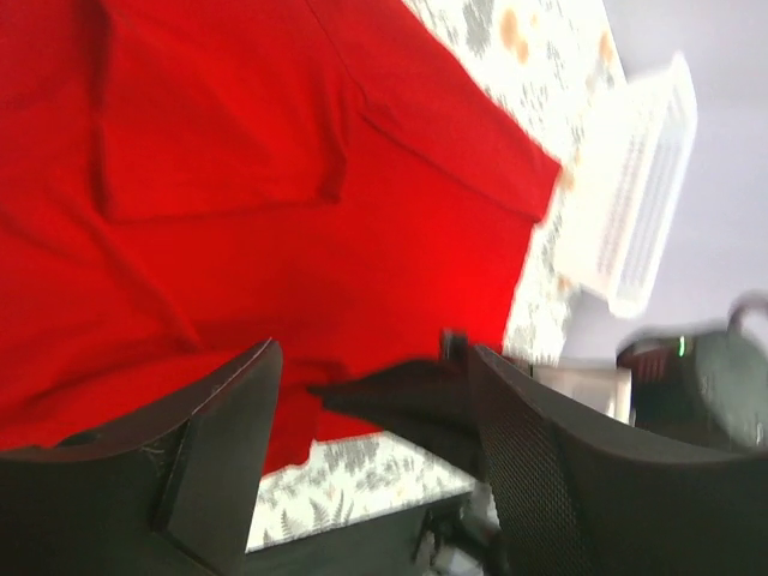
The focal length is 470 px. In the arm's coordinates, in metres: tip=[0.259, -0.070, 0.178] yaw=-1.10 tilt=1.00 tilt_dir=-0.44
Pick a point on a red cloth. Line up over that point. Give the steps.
Red cloth: pixel (286, 171)
Going straight down, the gripper lands at: (138, 263)
Gap right in the image ≈ 0.099 m
Gap up in the image ≈ 0.040 m
Image right, in the arm's axes = (cos(yaw), sin(yaw)) = (cos(-1.10), sin(-1.10)) = (0.454, -0.891)
Image up, in the arm's axes = (-sin(yaw), cos(yaw)) = (0.891, 0.454)
Move = gap right * image right + gap up * image up = 0.099 * (0.454, -0.891) + 0.040 * (0.891, 0.454) = (0.081, -0.070) m
New position = tip + move = (0.259, -0.070) + (0.081, -0.070) = (0.340, -0.140) m
Length of the move = sqrt(0.081^2 + (-0.070)^2) = 0.107 m
Lined up before the move (within 0.02 m)? 0.107 >= 0.02, so no
